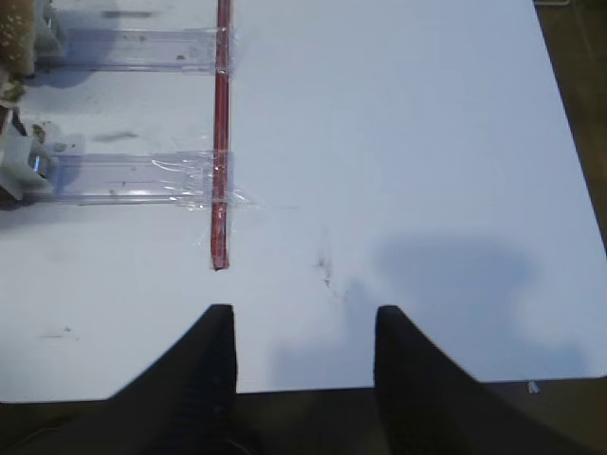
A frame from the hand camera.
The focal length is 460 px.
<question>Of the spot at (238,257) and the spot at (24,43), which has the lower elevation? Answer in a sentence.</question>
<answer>The spot at (238,257) is lower.</answer>
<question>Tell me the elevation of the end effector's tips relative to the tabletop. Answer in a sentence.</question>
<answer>The drop is 177 millimeters.</answer>
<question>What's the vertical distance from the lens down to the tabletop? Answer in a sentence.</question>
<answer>The camera is at 300 millimeters.</answer>
